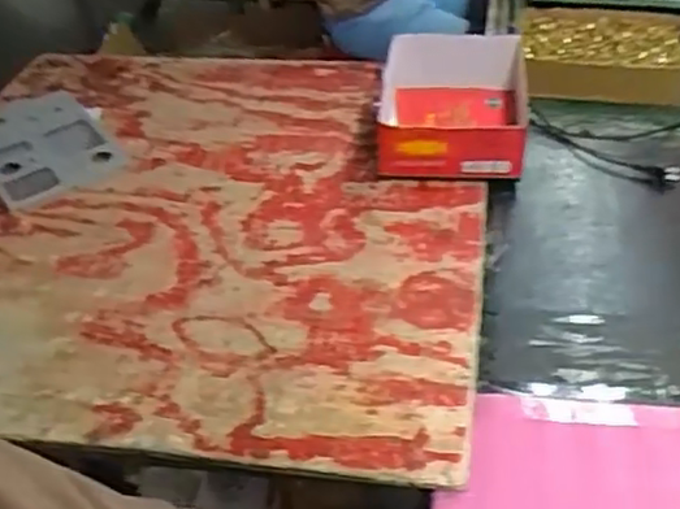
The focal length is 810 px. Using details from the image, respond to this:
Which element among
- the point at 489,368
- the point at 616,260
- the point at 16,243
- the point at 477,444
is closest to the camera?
the point at 477,444

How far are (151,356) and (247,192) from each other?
1.064 feet

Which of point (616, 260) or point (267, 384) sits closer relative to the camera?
point (267, 384)

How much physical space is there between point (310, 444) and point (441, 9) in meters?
1.719

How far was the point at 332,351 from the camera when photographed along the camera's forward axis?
90.4cm

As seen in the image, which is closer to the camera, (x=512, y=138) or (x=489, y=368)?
(x=489, y=368)

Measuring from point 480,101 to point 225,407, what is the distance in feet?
2.276

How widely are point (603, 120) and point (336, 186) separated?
0.448 meters

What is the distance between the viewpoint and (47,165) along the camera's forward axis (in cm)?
126.6

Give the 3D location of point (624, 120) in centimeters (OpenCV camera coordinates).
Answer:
(44.9, -21.2, 124.9)

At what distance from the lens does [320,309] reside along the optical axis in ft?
3.150

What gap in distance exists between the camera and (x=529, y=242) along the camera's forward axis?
41.03 inches

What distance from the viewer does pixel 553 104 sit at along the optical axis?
131.8 cm

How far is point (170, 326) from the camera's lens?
964 millimetres

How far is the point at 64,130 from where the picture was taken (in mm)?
1333

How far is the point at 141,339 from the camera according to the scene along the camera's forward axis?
955mm

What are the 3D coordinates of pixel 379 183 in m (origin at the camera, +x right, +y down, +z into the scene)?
(0.055, -0.101, 1.143)

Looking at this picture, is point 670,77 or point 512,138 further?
point 670,77

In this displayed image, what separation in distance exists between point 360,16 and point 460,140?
4.078 ft

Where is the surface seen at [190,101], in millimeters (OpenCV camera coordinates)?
(-259, -265, 1413)

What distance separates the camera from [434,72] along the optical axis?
133.8 centimetres

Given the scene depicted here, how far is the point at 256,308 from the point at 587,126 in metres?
0.618

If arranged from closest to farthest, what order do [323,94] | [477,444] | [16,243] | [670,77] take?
[477,444] < [16,243] < [670,77] < [323,94]
